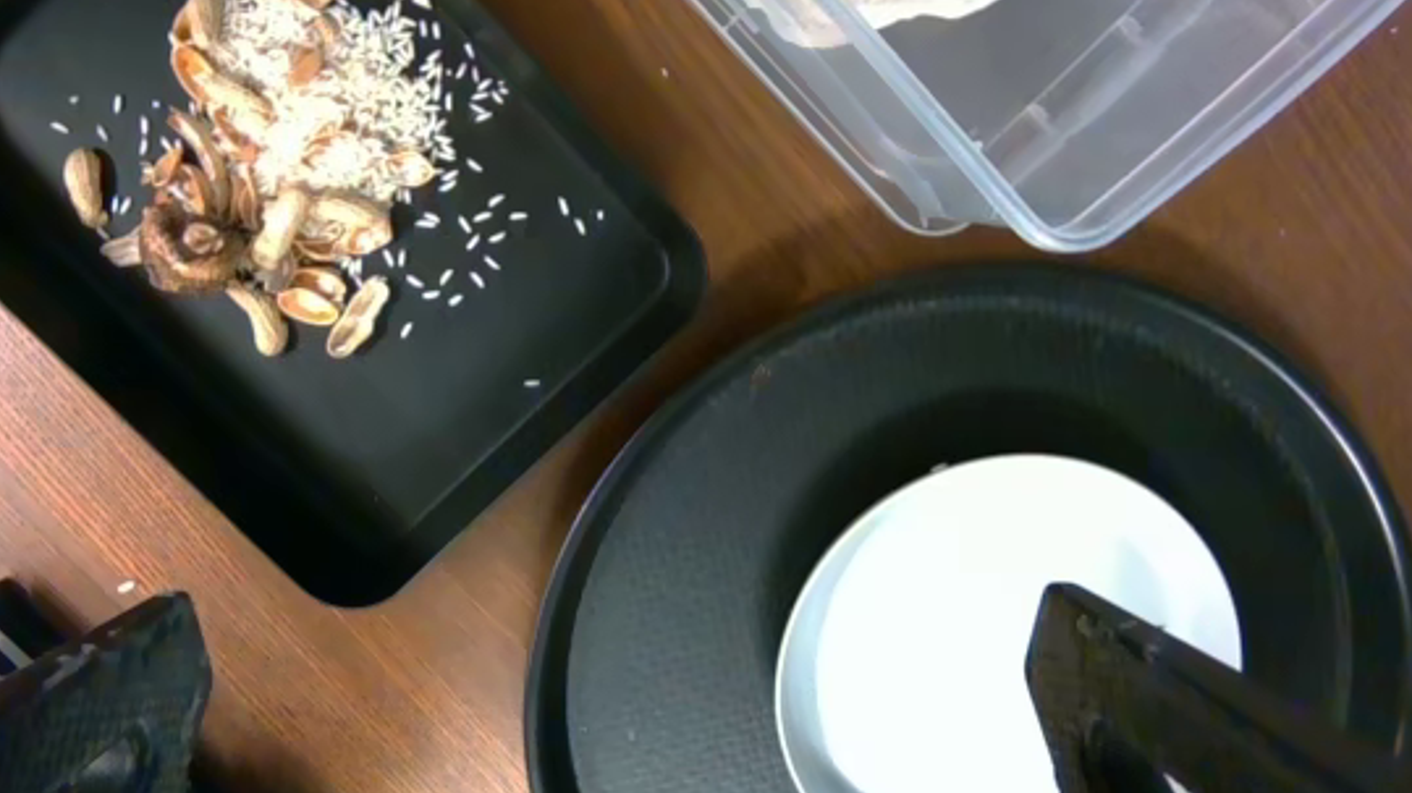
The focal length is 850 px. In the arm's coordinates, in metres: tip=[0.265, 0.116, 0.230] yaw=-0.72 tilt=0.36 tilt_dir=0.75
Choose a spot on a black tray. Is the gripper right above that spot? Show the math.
Black tray: at (352, 454)
Going straight down, the gripper lands at: (598, 365)
Gap right in the picture ≈ -0.097 m
Gap up in the picture ≈ -0.037 m
Picture right, in the arm's axes = (cos(yaw), sin(yaw)) = (cos(-0.72), sin(-0.72)) = (0.752, -0.659)
Picture up, in the arm's axes = (-sin(yaw), cos(yaw)) = (0.659, 0.752)
Move = gap right * picture right + gap up * picture up = -0.097 * (0.752, -0.659) + (-0.037) * (0.659, 0.752) = (-0.097, 0.036) m
Goal = tip + move = (0.265, 0.116) + (-0.097, 0.036) = (0.168, 0.152) m
Length of the move = sqrt((-0.097)^2 + 0.036^2) = 0.103 m
Lined up (within 0.02 m)? 0.103 >= 0.02, so no
